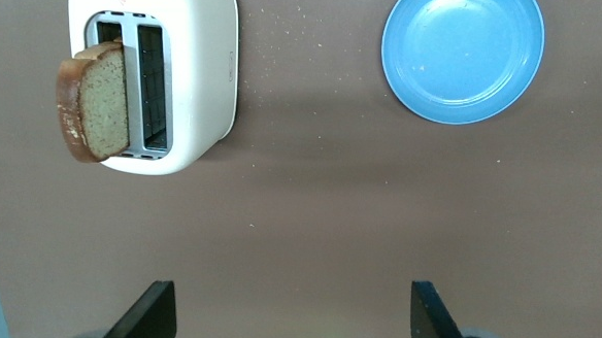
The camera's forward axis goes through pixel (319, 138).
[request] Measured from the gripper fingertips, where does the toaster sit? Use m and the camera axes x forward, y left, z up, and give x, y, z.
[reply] (0.211, 0.131, 0.184)
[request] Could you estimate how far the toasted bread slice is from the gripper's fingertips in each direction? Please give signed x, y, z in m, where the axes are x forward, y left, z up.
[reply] (0.185, 0.191, 0.107)
